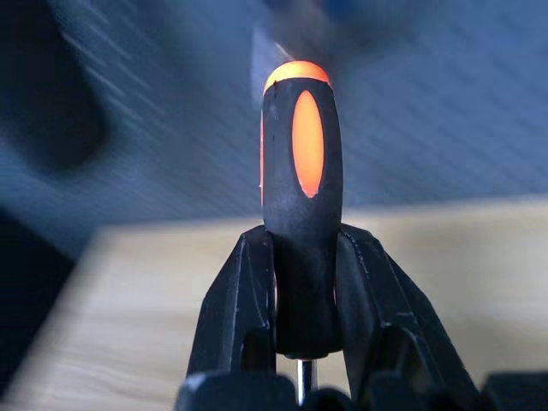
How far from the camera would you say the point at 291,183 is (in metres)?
0.092

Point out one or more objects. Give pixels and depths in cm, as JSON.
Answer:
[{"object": "screwdriver", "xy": [300, 214], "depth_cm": 9.0}]

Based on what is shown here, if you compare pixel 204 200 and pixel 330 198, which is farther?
pixel 204 200

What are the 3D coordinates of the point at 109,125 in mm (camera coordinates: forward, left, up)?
(301, 148, 74)

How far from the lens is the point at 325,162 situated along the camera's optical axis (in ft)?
0.310

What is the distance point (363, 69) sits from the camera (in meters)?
0.215

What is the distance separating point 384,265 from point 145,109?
0.260m

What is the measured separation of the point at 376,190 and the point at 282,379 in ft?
0.874

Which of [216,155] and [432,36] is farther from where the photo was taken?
[216,155]

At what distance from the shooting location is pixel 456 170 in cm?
26.5

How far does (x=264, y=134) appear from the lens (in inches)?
3.95

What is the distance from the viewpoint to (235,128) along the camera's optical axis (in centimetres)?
27.6

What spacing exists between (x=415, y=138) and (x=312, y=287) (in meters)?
0.201

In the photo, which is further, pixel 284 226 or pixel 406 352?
pixel 284 226

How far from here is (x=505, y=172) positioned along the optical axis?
25.8 centimetres

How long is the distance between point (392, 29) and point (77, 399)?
42.4 cm

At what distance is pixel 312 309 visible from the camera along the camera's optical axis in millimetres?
86

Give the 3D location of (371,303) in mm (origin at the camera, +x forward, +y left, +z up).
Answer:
(67, -19, -19)
